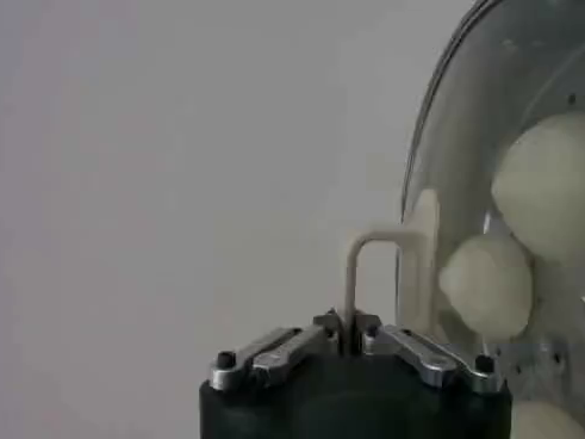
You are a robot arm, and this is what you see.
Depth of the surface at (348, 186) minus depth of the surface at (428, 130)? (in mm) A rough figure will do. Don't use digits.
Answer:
two hundred seventy-four millimetres
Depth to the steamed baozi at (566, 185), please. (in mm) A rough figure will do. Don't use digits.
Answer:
one hundred seventy-three millimetres
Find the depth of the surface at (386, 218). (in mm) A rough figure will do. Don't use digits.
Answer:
five hundred fifty-one millimetres
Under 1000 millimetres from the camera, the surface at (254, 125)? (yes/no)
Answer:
yes
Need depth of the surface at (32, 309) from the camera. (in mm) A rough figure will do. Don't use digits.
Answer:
five hundred eighty-eight millimetres
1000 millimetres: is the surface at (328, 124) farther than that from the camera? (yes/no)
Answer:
no
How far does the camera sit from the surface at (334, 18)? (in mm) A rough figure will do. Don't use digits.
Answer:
five hundred fourteen millimetres
